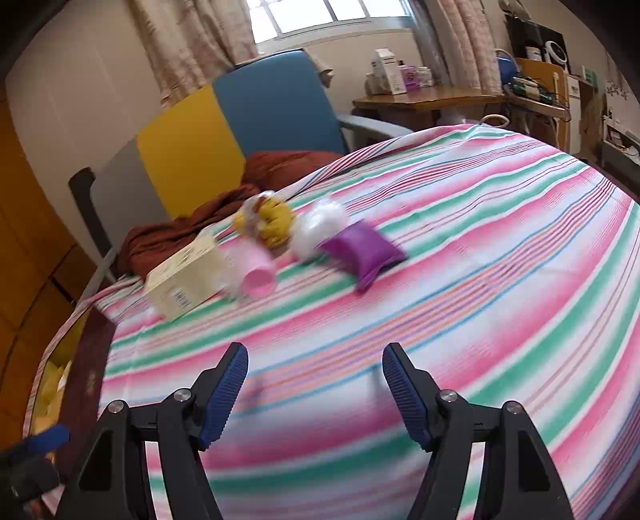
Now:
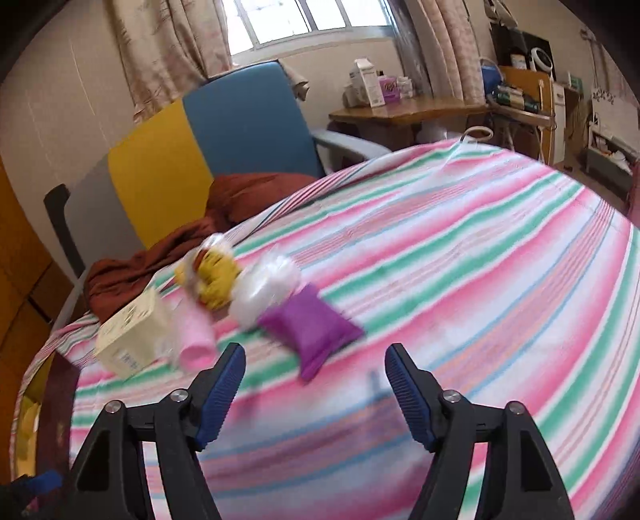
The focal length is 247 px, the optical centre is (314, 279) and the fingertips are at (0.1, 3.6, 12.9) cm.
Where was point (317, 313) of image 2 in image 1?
[371, 237]
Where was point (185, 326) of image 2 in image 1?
[245, 258]
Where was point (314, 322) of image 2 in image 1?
[369, 243]
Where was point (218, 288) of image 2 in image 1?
[278, 226]
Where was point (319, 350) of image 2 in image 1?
[373, 264]
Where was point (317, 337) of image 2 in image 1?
[372, 253]
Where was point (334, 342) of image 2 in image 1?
[385, 260]
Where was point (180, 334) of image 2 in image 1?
[239, 266]
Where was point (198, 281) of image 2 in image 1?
[258, 221]
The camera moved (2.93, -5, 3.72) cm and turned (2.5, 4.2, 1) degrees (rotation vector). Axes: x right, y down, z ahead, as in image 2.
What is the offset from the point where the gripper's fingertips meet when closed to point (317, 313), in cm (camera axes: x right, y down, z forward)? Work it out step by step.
Match in image 1: (371, 237)
Lens distortion: small
Corrected for the turn = (371, 237) rotated by (-2.5, -4.2, -1) degrees = (351, 248)
Parallax in y = 248 - 313 = -65 px
Pixels from centre = 248 - 279 = -31 px
Depth = (focal length * move down - pixels from centre * move ahead) / parallax = (247 * (-5) - (-31) * 3.72) / (-65) = (-1235 - (-115.32)) / (-65) = -1119.68 / (-65) = 17.2 cm
Right of the camera = (x - centre x) * depth / focal length = (317 - 314) * 17.2 / 247 = 0.2 cm
Down from the camera = (y - centre y) * depth / focal length = (313 - 279) * 17.2 / 247 = 2.4 cm
Offset = (right, down, depth) - fingertips = (0.2, 2.4, 17.2) - (0.1, 3.6, 12.9) = (0.1, -1.2, 4.3) cm
Between the fingers? no
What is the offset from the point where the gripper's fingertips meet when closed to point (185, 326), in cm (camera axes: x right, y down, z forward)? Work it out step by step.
Match in image 1: (245, 258)
Lens distortion: too large to triangulate
Depth by eye ≈ 18.9 cm
Right of the camera ≈ -11.1 cm
Down from the camera ≈ 4.1 cm
Offset = (right, down, depth) - fingertips = (-11.1, 4.1, 18.9) - (0.1, 3.6, 12.9) = (-11.2, 0.5, 6.0) cm
Between the fingers? no
